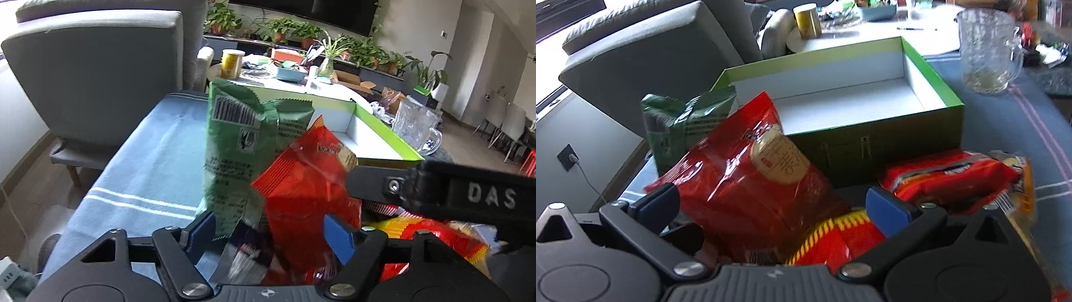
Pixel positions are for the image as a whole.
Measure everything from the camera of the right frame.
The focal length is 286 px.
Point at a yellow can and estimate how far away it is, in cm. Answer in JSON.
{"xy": [808, 21], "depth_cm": 95.1}
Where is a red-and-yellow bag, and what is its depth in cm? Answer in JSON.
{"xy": [831, 240], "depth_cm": 13.5}
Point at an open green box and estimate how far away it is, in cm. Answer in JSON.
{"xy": [846, 102], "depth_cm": 37.8}
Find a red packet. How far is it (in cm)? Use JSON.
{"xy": [946, 178], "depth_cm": 15.6}
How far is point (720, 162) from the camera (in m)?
0.195
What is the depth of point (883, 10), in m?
0.947
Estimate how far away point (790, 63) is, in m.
0.401
